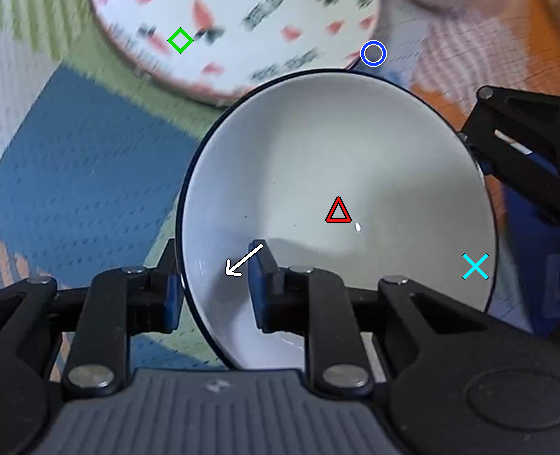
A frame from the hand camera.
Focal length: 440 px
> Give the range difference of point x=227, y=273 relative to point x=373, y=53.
approx. -164 mm
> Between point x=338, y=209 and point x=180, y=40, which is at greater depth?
point x=180, y=40
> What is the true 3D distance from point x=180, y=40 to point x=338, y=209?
approx. 156 mm
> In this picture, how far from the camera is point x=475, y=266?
approx. 156 mm
